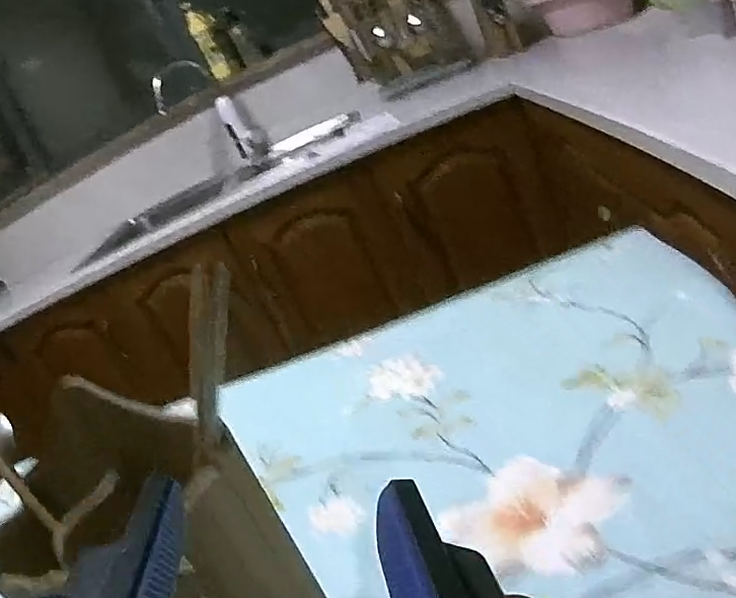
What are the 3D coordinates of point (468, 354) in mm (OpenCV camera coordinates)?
(83, 44, 507)

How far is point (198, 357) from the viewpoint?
26.3 cm

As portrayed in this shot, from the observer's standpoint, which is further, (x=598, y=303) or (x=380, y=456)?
(x=598, y=303)

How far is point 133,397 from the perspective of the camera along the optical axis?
154.4 cm

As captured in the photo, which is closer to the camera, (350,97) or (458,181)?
(458,181)

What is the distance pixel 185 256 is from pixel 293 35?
0.872 metres

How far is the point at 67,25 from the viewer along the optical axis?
181.6cm

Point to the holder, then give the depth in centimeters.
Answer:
(216, 549), 23.9 centimeters

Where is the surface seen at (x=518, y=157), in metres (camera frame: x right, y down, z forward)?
(0.336, -0.309, 1.327)

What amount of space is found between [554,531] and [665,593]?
0.079 meters

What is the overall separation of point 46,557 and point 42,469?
0.167ft

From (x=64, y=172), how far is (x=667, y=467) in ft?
6.608

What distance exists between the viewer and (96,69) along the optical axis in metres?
1.878

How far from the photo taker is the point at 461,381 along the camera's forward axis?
1.573ft

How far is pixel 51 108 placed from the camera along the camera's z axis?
75.58 inches

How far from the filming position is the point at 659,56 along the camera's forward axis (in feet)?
3.107

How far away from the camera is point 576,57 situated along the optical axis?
47.27 inches

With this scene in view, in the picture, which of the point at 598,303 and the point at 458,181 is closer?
the point at 598,303
